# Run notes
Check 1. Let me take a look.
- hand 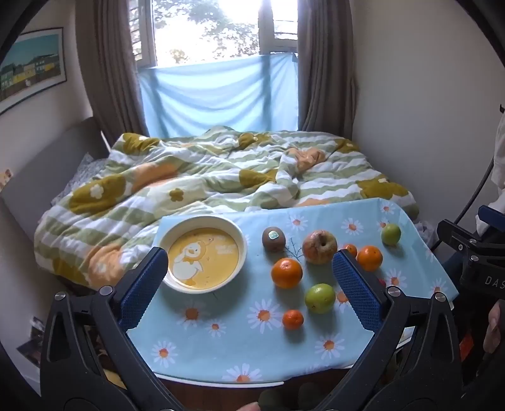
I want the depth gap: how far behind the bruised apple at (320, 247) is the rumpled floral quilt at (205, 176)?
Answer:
55.4 cm.
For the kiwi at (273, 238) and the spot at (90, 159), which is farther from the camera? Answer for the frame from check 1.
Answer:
The spot at (90, 159).
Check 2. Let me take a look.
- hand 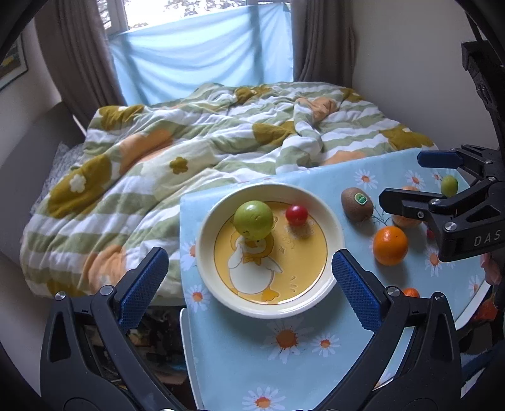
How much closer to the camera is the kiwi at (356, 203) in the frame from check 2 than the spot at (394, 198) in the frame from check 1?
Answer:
34.3 cm.
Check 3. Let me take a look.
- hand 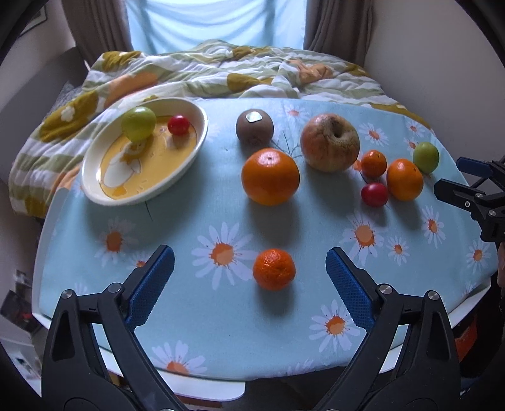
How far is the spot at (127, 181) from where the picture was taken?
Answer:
21.9 cm.
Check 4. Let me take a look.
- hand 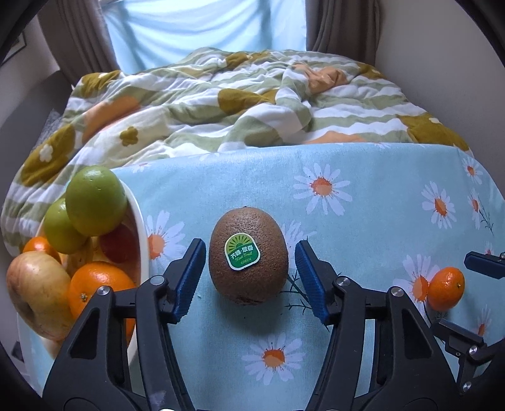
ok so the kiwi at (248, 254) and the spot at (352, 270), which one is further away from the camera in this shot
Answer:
The spot at (352, 270).
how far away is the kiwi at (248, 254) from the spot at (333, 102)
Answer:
63.4 cm.
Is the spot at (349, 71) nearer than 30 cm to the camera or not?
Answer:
No.
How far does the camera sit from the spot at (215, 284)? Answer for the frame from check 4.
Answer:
10.7 cm.
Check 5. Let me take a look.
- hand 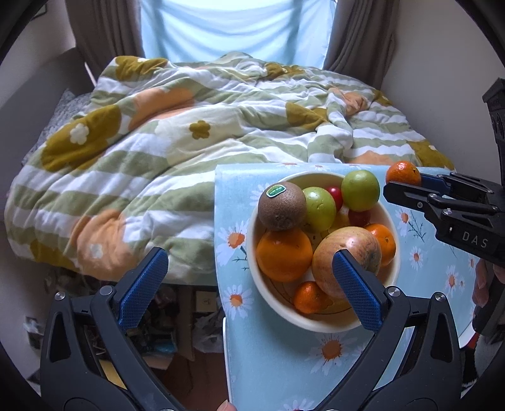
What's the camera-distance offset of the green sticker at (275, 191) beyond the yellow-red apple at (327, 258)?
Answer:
3.6 cm.
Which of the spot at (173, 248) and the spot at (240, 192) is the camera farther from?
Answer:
The spot at (173, 248).
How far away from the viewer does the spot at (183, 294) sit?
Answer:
61.1 cm.
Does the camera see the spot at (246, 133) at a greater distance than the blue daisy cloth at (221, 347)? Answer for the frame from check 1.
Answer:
Yes.
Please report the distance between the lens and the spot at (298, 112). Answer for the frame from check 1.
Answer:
146.8 cm.
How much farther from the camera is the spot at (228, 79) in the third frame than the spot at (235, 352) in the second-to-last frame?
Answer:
53.3 cm.
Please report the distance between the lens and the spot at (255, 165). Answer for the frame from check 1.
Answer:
104.1 cm.
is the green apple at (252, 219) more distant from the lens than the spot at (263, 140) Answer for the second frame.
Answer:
No.
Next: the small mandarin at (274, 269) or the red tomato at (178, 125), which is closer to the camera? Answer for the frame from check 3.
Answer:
The small mandarin.
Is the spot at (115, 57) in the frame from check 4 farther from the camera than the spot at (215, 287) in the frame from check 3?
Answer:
Yes.
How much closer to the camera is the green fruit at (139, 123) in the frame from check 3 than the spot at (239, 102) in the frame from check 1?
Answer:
125.5 cm.
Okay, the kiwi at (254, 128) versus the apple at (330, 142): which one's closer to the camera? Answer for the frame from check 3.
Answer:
The apple.
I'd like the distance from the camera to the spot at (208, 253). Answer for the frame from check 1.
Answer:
40.4 cm.
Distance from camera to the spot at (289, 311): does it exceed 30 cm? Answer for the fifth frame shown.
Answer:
No.
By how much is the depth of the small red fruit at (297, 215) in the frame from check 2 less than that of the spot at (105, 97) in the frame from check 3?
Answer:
30.8 cm.
